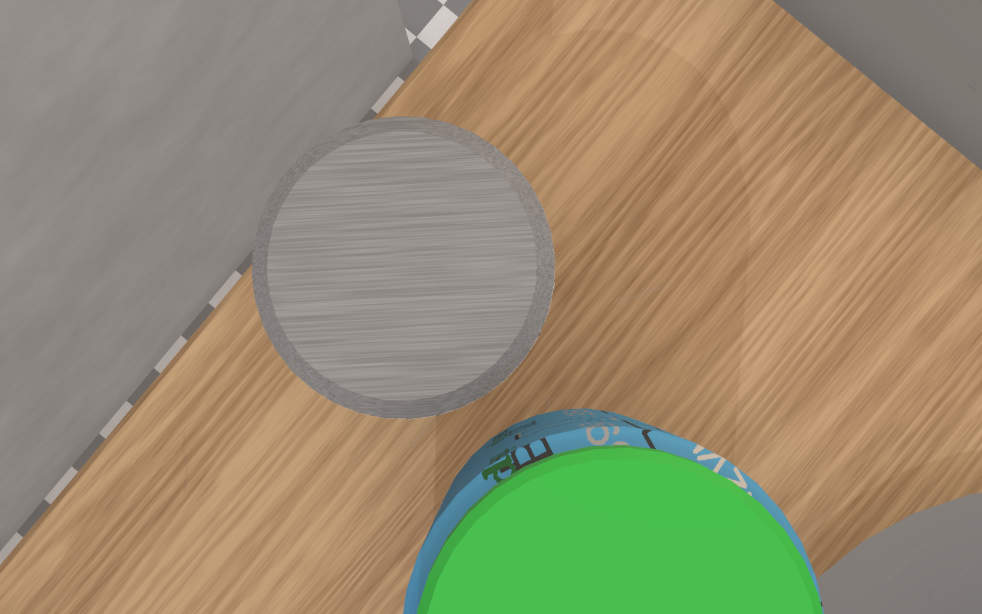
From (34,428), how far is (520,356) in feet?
2.540

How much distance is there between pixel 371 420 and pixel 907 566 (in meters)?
0.161

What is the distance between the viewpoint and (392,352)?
308 mm

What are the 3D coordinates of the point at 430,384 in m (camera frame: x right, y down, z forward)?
(-0.013, 0.016, 0.308)

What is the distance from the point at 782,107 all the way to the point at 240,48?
1.449ft

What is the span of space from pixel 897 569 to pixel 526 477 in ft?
0.589

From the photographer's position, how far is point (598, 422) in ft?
1.050

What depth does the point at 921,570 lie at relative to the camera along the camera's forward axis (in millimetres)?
414

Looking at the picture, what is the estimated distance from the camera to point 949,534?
413mm

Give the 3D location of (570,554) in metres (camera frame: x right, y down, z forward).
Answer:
(0.015, 0.047, 0.276)

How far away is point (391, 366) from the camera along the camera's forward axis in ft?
1.010

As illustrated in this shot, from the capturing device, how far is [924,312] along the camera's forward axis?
0.429m

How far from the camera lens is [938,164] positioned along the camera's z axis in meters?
0.431

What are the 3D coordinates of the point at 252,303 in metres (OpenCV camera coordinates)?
(-0.071, -0.001, 0.431)

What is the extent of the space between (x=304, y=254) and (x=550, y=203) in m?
0.137

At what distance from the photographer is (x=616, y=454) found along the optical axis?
278 mm

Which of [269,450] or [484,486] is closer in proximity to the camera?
[484,486]

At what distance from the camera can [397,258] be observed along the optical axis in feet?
1.013

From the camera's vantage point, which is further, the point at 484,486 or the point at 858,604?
the point at 858,604

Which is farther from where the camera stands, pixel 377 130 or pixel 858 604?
pixel 858 604
